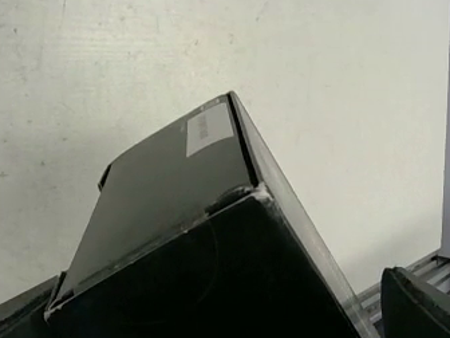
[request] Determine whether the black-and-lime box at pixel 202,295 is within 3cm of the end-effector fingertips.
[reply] no
